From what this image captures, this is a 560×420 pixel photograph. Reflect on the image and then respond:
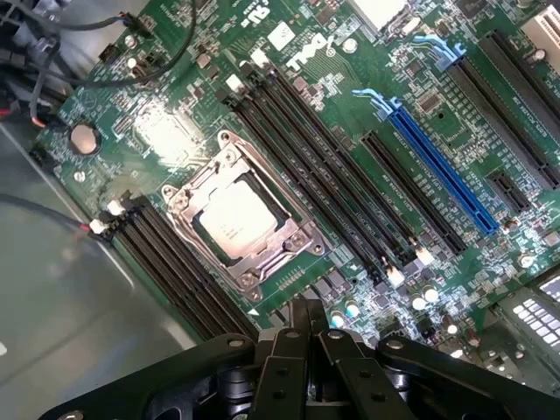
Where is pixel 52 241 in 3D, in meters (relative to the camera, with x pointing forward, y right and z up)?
(0.219, -0.146, -0.017)

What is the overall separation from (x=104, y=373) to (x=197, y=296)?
0.075 metres

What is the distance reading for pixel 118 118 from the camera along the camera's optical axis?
23.6cm

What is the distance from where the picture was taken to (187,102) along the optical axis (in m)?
0.224

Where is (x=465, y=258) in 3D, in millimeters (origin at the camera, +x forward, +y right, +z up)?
(210, 114, -27)

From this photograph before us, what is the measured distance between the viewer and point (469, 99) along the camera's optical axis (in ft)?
0.634

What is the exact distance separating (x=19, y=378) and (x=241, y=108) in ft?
0.590

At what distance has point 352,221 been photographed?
0.700 ft

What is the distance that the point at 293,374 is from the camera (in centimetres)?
8.4

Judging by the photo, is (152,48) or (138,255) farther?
(138,255)

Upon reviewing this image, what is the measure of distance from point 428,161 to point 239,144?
0.371ft

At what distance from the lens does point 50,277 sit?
20.1 centimetres

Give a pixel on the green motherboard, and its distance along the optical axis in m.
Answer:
[350,105], 0.206 m

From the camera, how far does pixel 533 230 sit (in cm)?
20.0

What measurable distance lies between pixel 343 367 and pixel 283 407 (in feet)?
0.074

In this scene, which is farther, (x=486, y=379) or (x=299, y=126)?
(x=299, y=126)

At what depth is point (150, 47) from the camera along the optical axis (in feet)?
0.729

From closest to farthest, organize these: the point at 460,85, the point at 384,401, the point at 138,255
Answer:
the point at 384,401 → the point at 460,85 → the point at 138,255
